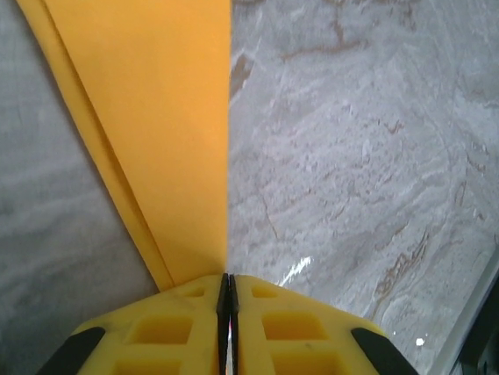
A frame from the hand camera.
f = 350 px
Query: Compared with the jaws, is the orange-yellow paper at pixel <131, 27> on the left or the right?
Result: Left.
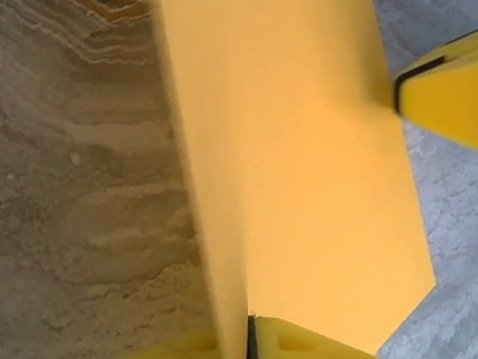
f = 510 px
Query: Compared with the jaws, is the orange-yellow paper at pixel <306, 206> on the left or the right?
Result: Right.
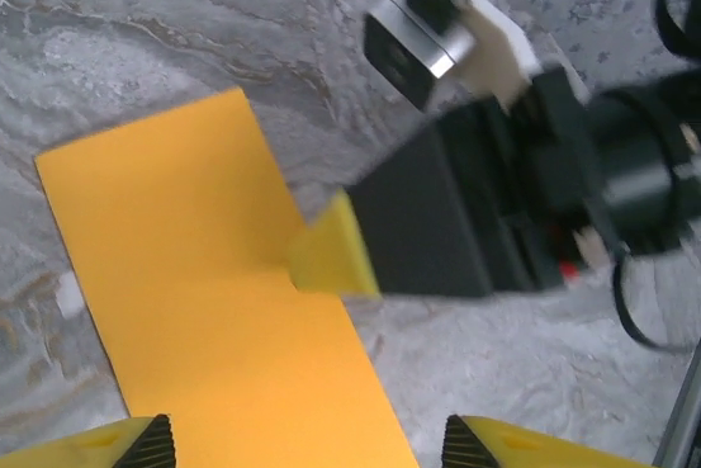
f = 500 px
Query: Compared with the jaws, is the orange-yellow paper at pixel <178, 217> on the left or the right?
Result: Left.
